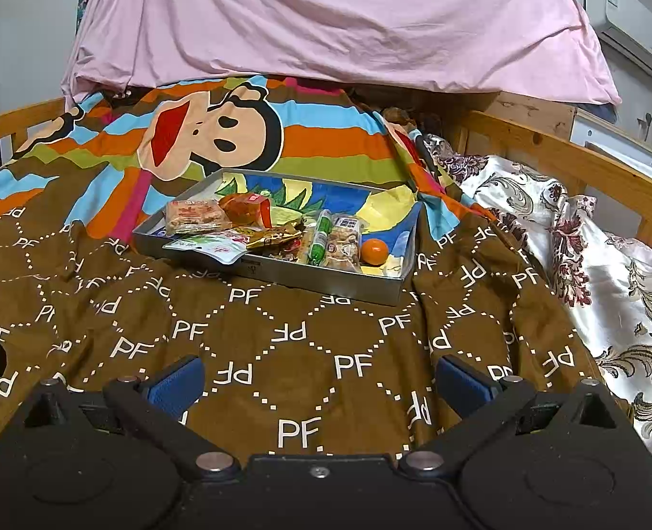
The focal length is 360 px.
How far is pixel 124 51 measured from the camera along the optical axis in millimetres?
767

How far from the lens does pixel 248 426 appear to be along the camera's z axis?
23.2 cm

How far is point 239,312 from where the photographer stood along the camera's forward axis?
34.2 cm

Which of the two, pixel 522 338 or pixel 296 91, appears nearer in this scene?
pixel 522 338

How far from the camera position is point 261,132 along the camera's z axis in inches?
27.63

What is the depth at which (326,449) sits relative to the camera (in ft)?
0.712

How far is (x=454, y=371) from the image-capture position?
0.360ft

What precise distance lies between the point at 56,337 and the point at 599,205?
0.699m

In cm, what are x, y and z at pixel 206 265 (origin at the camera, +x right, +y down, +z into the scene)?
(-13.7, 0.0, 39.5)

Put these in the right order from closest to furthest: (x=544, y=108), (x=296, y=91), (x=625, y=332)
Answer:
(x=625, y=332)
(x=544, y=108)
(x=296, y=91)

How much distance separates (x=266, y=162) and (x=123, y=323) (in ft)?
1.540

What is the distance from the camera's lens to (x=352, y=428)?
233 millimetres

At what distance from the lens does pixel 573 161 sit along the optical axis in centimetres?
47.7

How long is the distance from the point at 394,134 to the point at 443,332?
1.727 feet

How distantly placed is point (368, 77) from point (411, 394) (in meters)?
0.772

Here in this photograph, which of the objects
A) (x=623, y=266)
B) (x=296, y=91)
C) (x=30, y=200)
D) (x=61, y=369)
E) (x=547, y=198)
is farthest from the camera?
(x=296, y=91)

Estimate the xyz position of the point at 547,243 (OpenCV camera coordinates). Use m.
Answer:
(0.285, -0.028, 0.397)

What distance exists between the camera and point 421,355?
11.56 inches

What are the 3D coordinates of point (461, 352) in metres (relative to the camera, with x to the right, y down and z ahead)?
(0.111, 0.071, 0.272)

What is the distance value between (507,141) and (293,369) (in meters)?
0.671

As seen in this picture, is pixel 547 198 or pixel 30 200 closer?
pixel 30 200

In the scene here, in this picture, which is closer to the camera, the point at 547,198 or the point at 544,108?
the point at 547,198

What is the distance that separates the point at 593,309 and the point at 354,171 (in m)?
0.485
